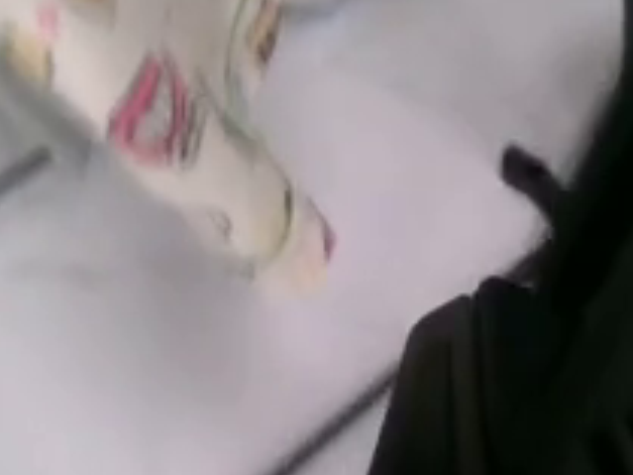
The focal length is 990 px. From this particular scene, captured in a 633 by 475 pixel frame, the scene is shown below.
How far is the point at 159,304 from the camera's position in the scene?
1.218m

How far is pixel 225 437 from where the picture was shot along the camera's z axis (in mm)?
1094

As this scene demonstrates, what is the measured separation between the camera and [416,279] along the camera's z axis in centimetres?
114.8

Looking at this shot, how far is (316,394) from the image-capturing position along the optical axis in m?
1.095

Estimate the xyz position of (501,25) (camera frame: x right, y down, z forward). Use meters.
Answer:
(0.250, -0.280, 1.339)

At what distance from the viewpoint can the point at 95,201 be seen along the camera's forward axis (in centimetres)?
133.3

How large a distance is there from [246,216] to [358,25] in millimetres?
1029

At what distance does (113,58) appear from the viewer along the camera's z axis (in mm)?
333

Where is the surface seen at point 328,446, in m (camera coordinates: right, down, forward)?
(0.014, 0.229, 1.054)

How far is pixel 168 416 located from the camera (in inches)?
44.38

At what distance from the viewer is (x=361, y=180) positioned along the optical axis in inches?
49.26

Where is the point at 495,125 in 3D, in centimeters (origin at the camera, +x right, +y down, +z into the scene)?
(22.7, -13.8, 124.8)

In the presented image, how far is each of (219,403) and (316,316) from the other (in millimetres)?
151

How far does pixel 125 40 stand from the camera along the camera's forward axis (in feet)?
1.106
